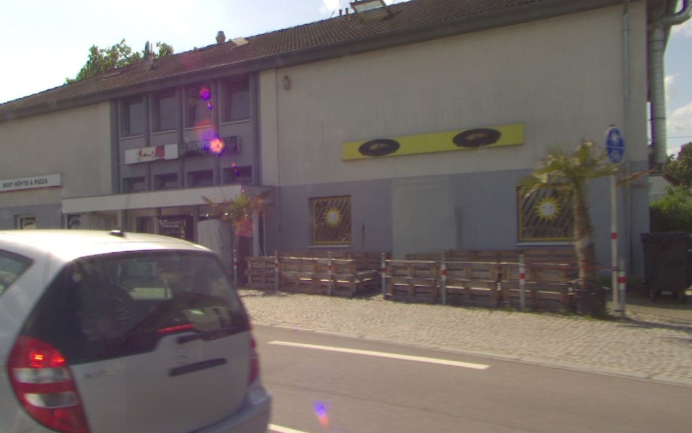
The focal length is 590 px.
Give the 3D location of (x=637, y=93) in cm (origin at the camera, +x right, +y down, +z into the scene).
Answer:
(676, -277, 1530)

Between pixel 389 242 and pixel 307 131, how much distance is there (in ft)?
13.8

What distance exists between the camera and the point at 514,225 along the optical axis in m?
16.3

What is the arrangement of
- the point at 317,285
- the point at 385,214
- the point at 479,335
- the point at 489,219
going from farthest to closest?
the point at 385,214, the point at 489,219, the point at 317,285, the point at 479,335

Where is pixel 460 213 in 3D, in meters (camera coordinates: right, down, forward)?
(3.04, -0.06, 16.80)

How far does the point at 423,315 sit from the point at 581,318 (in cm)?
256

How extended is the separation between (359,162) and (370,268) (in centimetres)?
305

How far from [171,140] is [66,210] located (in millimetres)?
4453

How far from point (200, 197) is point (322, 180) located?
3751 mm

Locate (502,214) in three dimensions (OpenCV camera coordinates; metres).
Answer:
(4.02, -0.02, 16.39)

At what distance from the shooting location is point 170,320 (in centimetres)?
400

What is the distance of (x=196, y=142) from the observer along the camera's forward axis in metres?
20.0

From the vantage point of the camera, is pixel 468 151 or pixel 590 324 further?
pixel 468 151

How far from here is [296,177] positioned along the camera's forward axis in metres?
18.8

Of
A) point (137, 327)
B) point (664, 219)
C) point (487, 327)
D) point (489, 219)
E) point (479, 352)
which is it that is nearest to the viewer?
point (137, 327)

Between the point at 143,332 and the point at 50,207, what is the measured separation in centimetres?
2234

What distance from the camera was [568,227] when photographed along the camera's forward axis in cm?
1599

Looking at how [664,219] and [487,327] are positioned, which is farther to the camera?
[664,219]

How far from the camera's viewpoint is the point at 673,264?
12532mm

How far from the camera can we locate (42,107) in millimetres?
22820

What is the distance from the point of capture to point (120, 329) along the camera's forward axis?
13.7ft

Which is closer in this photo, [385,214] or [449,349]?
[449,349]

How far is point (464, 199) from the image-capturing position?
55.0ft
